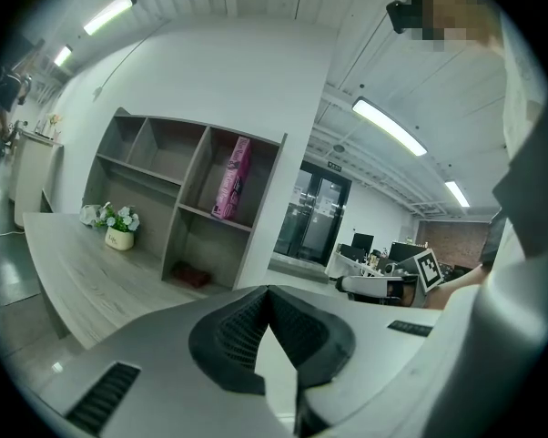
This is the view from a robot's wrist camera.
How far into the scene is the book seen at (234, 178), counting from the camera?
A: 52.9 centimeters
B: 24.7 centimeters
C: 36.2 centimeters
C
How far into the scene is the spot at (366, 139), counting from the camera?
A: 110.0 centimeters
B: 195.5 centimeters
C: 347.4 centimeters
B
How far into the scene is the spot at (344, 195), counting from the camera?
A: 949.2 centimeters
B: 340.1 centimeters
C: 568.1 centimeters
D: 203.5 centimeters
B
How far into the scene is the spot at (235, 111), counting from the camera?
A: 102.2 centimeters
B: 25.3 centimeters
C: 50.8 centimeters
C
How far into the scene is the spot at (221, 176), counting from the camera?
A: 107.9 centimeters
B: 11.9 centimeters
C: 51.8 centimeters
D: 24.8 centimeters
C
How far into the scene is the spot at (195, 100), counting from the camera?
A: 48.7 centimeters
B: 22.9 centimeters
C: 10.8 centimeters
D: 103.6 centimeters
A
Guess how far the spot at (306, 238) is from the lens.
A: 712.9 centimeters
B: 336.5 centimeters
B
Now find how far the book seen at (234, 178) is from the spot at (195, 100).
A: 39.3 centimeters
B: 80.7 centimeters
C: 115.7 centimeters
D: 56.3 centimeters
D
